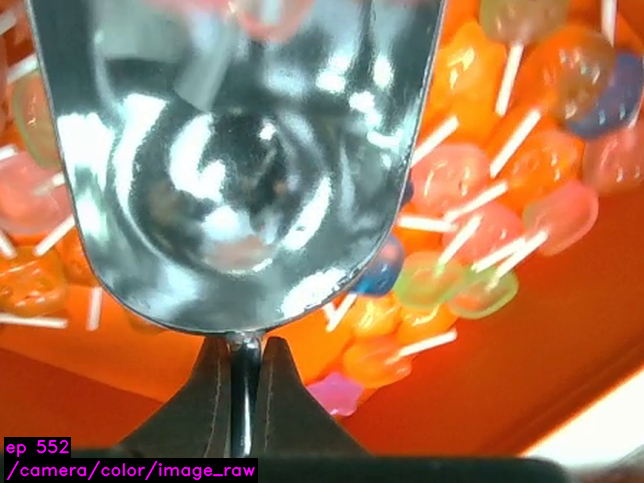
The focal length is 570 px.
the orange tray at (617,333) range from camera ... 6 in
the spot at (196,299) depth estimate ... 4 in
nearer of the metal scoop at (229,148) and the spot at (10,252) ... The metal scoop at (229,148)
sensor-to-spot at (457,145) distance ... 6 in
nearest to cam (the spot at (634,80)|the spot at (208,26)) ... The spot at (208,26)
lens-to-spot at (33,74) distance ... 5 in
